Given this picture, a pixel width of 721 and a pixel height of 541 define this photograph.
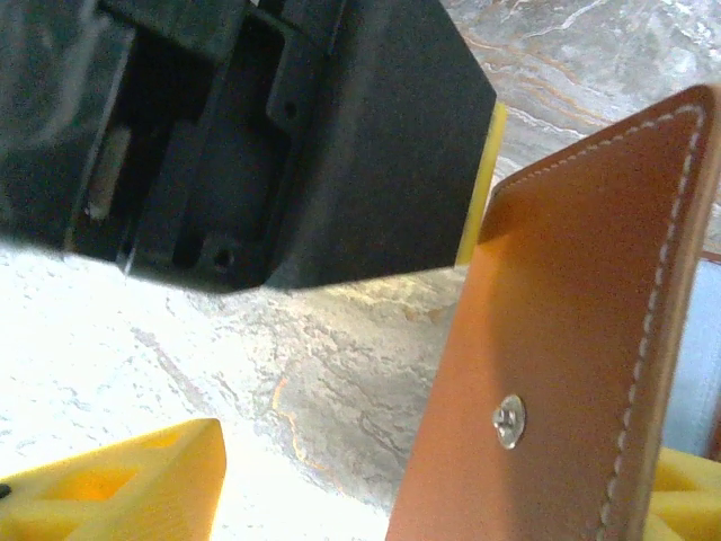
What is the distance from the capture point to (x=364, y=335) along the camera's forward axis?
0.138 metres

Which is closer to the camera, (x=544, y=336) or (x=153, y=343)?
(x=544, y=336)

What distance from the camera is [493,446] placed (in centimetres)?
7.0

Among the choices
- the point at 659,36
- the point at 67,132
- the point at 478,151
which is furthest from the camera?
the point at 659,36

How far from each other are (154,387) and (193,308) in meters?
0.030

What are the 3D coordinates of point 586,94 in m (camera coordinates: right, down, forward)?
(0.070, -0.055, 0.135)

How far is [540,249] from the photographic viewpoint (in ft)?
0.243

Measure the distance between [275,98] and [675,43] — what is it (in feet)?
0.439

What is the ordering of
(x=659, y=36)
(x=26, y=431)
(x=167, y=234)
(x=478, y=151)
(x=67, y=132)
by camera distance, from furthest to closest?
(x=26, y=431)
(x=659, y=36)
(x=478, y=151)
(x=167, y=234)
(x=67, y=132)

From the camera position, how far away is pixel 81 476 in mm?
71

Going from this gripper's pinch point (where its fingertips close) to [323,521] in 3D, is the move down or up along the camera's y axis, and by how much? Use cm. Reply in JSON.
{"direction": "down", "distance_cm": 4.1}

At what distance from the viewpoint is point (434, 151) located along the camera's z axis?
0.079 metres

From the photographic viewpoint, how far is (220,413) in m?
0.144

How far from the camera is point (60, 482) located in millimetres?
67

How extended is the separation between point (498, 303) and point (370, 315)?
61mm

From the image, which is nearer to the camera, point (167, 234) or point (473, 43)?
point (167, 234)

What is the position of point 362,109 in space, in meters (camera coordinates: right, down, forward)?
(0.000, -0.025, 0.068)

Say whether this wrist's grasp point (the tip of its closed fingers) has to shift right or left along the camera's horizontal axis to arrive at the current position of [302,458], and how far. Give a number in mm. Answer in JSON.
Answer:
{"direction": "left", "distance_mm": 20}

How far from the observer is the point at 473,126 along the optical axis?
85 millimetres

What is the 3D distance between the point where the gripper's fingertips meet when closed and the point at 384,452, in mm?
44

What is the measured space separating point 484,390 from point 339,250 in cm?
3.6

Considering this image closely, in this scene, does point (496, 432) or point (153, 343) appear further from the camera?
point (153, 343)

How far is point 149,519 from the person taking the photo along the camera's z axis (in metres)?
0.064

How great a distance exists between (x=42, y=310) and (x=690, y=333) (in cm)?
21.0

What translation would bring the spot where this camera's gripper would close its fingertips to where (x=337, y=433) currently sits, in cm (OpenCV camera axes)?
(-0.9, 1.5, 4.3)

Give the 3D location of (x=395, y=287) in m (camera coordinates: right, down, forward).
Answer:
(0.011, 0.005, 0.139)

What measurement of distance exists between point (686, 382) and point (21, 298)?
21.8 centimetres
